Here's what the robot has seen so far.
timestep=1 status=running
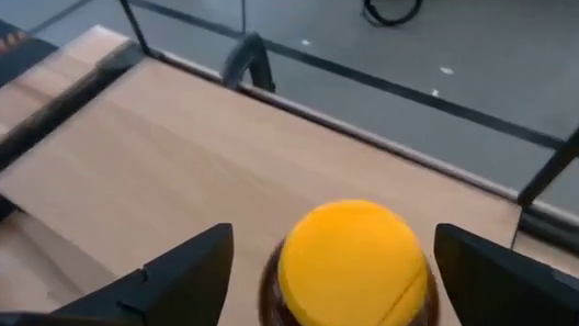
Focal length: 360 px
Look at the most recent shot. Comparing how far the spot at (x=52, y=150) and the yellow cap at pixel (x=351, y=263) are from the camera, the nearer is the yellow cap at pixel (x=351, y=263).
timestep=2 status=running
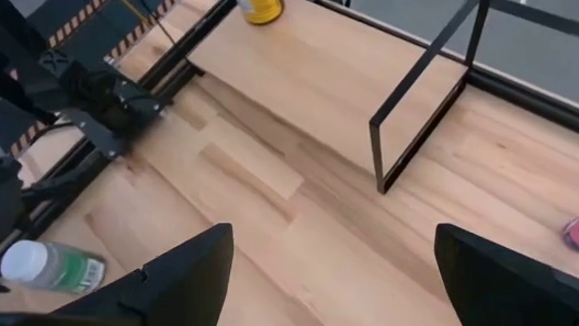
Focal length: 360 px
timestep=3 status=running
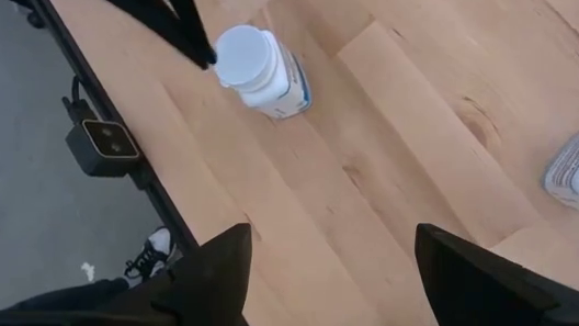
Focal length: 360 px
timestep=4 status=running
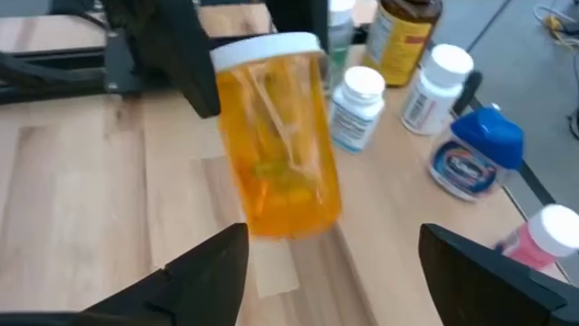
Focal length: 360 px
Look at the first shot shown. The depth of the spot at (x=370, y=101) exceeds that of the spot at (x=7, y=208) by 1265 millimeters.
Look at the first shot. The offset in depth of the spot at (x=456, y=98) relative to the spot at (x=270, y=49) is -337 millimeters.
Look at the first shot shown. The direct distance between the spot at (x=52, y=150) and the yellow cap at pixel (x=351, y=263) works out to 337 millimeters.
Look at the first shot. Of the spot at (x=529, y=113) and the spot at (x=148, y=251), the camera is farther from the spot at (x=529, y=113).
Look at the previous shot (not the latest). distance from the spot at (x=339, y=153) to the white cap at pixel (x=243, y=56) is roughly 111 millimeters
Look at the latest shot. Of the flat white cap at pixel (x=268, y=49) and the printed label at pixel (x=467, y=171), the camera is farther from the printed label.
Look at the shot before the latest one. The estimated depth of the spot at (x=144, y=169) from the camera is 355 millimeters.
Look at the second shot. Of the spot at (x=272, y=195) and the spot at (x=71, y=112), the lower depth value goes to the spot at (x=272, y=195).
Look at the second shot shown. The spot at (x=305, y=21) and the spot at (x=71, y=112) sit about 469 millimeters from each other.
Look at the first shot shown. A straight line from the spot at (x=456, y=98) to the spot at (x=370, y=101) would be 388 millimeters long.
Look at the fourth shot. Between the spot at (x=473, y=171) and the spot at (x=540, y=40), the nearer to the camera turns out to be the spot at (x=473, y=171).
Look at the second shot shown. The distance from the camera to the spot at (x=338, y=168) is 510 millimeters.
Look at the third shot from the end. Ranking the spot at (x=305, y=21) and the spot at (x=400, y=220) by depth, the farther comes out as the spot at (x=305, y=21).
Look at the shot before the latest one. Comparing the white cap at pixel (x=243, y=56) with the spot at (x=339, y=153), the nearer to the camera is the white cap at pixel (x=243, y=56).
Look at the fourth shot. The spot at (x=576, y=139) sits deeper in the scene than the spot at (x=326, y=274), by 1389 millimeters.
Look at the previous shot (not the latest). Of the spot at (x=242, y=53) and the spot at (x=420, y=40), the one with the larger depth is the spot at (x=420, y=40).
